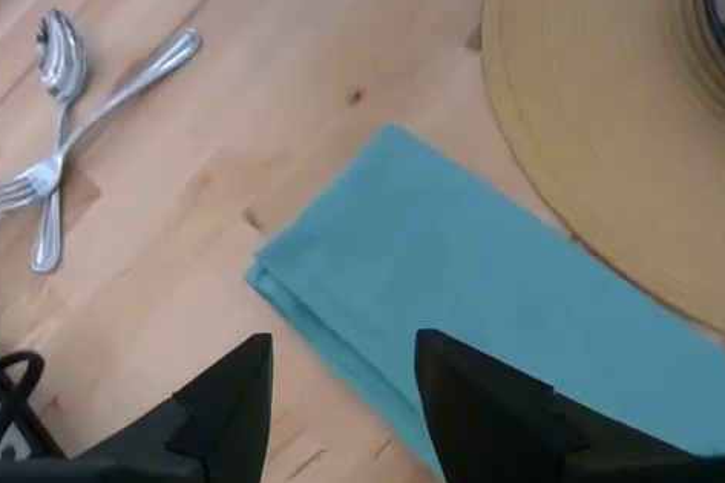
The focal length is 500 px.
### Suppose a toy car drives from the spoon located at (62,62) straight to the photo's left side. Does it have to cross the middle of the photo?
No.

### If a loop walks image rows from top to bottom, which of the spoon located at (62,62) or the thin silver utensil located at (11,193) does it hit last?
The thin silver utensil.

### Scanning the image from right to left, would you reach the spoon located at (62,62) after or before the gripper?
After.

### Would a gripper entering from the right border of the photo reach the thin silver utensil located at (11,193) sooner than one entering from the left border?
No.

